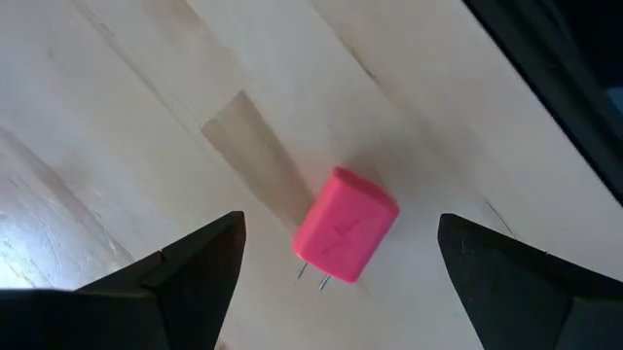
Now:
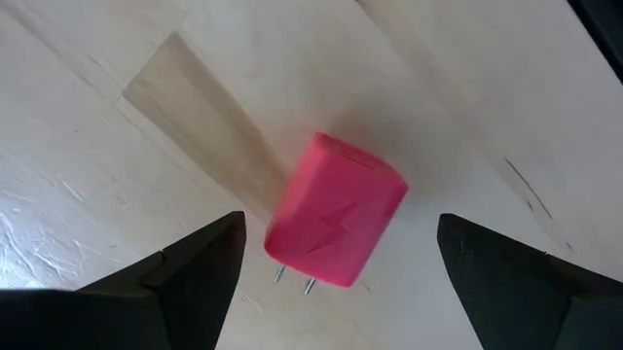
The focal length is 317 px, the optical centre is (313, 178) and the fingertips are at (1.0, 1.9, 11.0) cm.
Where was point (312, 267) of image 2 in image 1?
[327, 264]
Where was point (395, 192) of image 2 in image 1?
[390, 214]
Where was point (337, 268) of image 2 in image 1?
[344, 267]
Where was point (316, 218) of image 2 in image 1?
[331, 228]
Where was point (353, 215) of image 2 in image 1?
[358, 228]
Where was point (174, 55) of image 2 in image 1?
[241, 107]
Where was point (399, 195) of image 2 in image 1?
[393, 217]
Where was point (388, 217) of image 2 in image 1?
[384, 232]
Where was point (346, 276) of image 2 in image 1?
[351, 273]
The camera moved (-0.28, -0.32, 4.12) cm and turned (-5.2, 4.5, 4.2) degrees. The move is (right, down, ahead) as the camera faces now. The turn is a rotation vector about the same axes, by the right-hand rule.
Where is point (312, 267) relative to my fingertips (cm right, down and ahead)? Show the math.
In image 1: (327, 264)
Lens distortion: small
Without the rotation = (327, 264) rotated by (5.2, -4.5, -4.2) degrees = (307, 233)
Shift in y = 233 - 267 = -34 px
Pixels from centre = 233 - 178 = 55 px
Depth = (focal length * move down - pixels from centre * move ahead) / shift = (317 * (-0.32) - 55 * 4.12) / (-34) = (-101.44 - 226.6) / (-34) = -328.04 / (-34) = 9.6 cm
Right of the camera = (x - centre x) * depth / focal length = (312 - 313) * 9.6 / 317 = 0.0 cm
Down from the camera = (y - centre y) * depth / focal length = (267 - 178) * 9.6 / 317 = 2.7 cm
Offset = (right, down, depth) - fingertips = (0.0, 2.7, 9.6) - (1.0, 1.9, 11.0) = (-1.0, 0.8, -1.4) cm
If I closed now, would that point be between the fingertips? yes
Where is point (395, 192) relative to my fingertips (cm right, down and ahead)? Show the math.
In image 1: (390, 214)
Lens distortion: small
Without the rotation = (390, 214) rotated by (5.2, -4.5, -4.2) degrees = (365, 180)
Shift in x = 365 - 395 = -30 px
Pixels from centre = 365 - 313 = 52 px
Depth = (focal length * move right - pixels from centre * move ahead) / shift = (317 * (-0.28) - 52 * 4.12) / (-30) = (-88.76 - 214.24) / (-30) = -303 / (-30) = 10.1 cm
Right of the camera = (x - centre x) * depth / focal length = (395 - 313) * 10.1 / 317 = 2.6 cm
Down from the camera = (y - centre y) * depth / focal length = (192 - 178) * 10.1 / 317 = 0.4 cm
Offset = (right, down, depth) - fingertips = (2.6, 0.4, 10.1) - (1.0, 1.9, 11.0) = (1.6, -1.5, -0.9) cm
If I closed now, would that point be between the fingertips? maybe
